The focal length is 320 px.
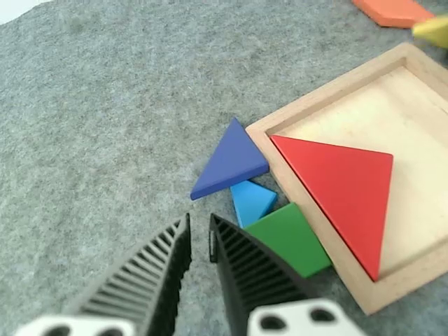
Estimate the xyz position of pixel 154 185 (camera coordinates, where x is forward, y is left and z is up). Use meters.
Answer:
(0.209, 0.045, -0.011)

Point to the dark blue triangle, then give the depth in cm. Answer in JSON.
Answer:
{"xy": [231, 160], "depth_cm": 19.0}

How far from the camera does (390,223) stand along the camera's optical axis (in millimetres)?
163

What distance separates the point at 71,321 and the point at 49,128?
22.7cm

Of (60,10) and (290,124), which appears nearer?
(290,124)

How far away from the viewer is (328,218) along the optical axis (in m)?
0.17

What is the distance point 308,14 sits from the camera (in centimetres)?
25.4

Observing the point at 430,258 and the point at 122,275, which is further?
the point at 430,258

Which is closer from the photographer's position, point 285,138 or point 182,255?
point 182,255

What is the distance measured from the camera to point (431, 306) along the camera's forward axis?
14.1cm

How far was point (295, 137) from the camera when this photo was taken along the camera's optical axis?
0.660 ft

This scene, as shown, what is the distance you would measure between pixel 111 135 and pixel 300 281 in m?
0.19

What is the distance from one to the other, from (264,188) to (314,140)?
0.05 m

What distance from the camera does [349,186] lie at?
6.81 inches

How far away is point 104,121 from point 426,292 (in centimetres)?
23.3

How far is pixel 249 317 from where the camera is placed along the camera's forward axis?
0.257ft

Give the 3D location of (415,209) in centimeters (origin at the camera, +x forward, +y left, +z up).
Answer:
(16.3, -9.9, -2.1)

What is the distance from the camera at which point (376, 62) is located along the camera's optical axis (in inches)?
8.24
